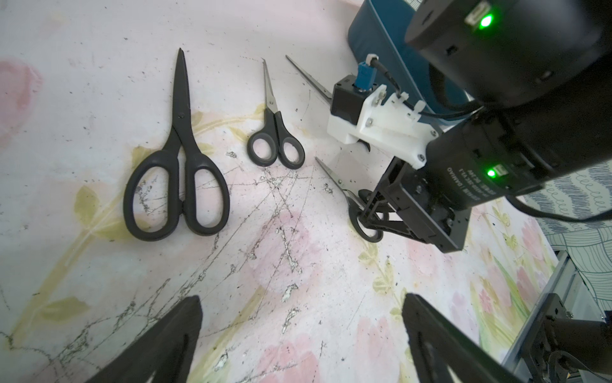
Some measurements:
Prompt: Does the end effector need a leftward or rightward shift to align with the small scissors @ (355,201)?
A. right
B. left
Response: A

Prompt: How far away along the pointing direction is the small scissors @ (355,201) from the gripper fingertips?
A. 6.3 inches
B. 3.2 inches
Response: A

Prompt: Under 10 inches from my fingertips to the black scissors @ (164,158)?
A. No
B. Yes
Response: B

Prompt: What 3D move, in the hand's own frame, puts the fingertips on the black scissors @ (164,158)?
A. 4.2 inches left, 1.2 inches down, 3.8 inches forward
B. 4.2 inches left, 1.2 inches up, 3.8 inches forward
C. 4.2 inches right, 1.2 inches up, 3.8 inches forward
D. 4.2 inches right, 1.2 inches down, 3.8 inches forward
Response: B

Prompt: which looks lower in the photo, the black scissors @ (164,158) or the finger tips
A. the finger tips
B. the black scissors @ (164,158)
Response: A

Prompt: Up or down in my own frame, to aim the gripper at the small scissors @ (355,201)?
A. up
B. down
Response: B

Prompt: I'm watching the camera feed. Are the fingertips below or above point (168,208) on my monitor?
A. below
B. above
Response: A

